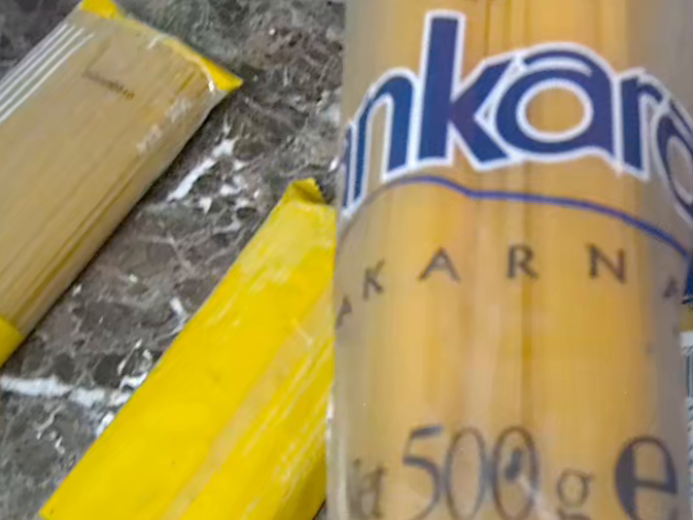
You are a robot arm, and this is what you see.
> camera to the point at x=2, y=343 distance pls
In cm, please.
29.8
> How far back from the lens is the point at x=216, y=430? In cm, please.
24.4
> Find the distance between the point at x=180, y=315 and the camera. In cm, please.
30.6
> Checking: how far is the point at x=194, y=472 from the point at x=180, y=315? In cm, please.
8.3
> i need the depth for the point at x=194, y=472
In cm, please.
23.7
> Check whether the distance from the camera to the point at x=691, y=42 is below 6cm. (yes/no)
No
